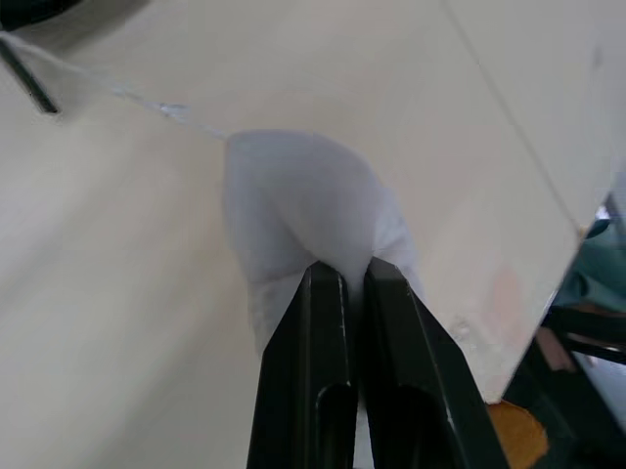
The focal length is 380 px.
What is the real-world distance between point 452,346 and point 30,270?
0.139 m

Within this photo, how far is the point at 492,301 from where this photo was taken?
0.843ft

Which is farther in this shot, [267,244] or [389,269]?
[267,244]

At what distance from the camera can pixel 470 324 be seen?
0.246 metres

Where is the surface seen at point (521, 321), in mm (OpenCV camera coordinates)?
(149, 64, 274)

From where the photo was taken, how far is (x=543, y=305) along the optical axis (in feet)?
0.944

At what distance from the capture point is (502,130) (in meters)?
0.267

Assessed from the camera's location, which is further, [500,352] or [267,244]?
[500,352]

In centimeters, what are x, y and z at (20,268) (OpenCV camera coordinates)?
(-10.1, 1.2, 13.1)

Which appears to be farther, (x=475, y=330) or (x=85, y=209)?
(x=475, y=330)

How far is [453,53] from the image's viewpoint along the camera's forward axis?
243mm

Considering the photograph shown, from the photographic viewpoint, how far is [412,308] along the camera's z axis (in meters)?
0.069

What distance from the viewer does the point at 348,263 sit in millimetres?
79

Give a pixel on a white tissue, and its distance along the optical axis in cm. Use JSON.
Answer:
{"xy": [293, 200], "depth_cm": 9.6}

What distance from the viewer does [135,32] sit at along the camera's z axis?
0.145m

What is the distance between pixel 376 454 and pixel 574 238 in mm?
319

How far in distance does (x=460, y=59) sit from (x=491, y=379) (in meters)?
0.213
